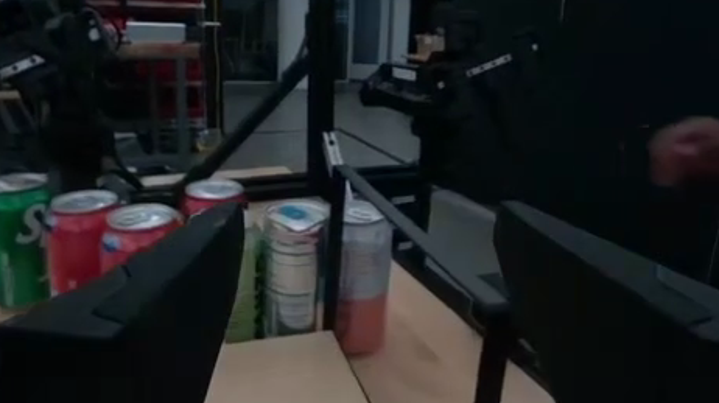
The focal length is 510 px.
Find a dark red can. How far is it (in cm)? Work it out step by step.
Position in the image: (203, 193)
Edge pixels: (183, 201), (241, 187)
Size in the image = sqrt((241 - 183)**2 + (201 - 187)**2) = 60 px
True size ~ 5.6 cm
Depth = focal length * true size / size in the image = 510 * 5.6 / 60 = 47.6 cm
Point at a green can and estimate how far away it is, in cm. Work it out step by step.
Position in the image: (11, 193)
Edge pixels: (14, 175), (14, 307)
Size in the image = 307 - 175 = 132 px
True size ~ 12.7 cm
Depth = focal length * true size / size in the image = 510 * 12.7 / 132 = 49.1 cm
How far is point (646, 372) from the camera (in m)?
0.064
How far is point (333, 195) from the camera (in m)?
0.376
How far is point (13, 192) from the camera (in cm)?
46.7
